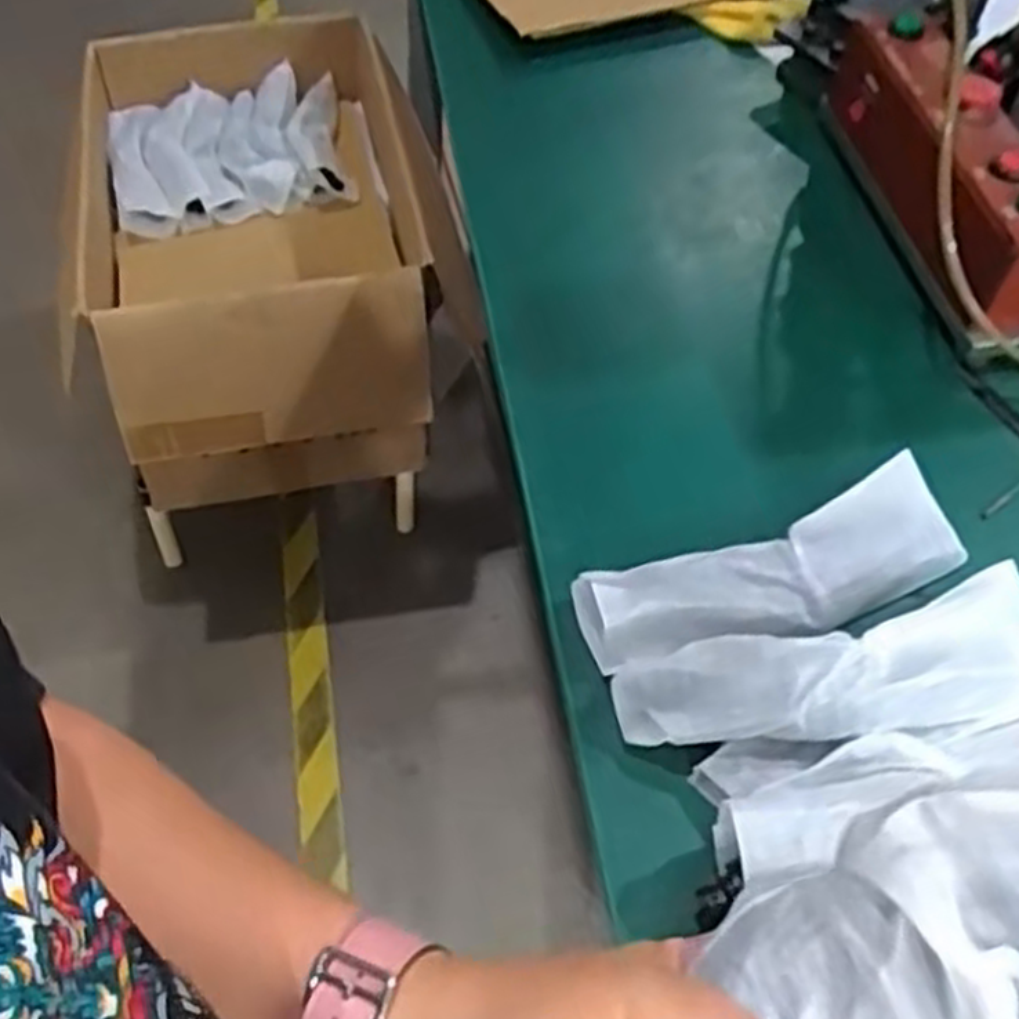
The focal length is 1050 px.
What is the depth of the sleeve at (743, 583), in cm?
71.8
